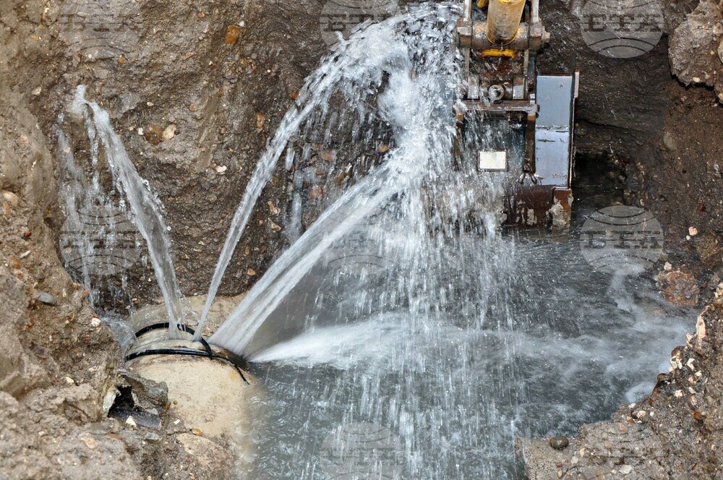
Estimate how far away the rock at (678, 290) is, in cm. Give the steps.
Edge pixels: (658, 287), (698, 287)
Physical size ≈ 27.1 cm
Size in the image = 698 - 658 = 40 px
Focal length ≈ 740 px
Depth = focal length × physical size / size in the image = 740 × 27.1 / 40 = 501.4 cm
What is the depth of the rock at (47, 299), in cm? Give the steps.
Edge pixels: (37, 296), (56, 301)
Physical size ≈ 9.6 cm
Size in the image = √((56 - 37)² + (301 - 296)²) = 20 px
Depth = focal length × physical size / size in the image = 740 × 9.6 / 20 = 355.2 cm
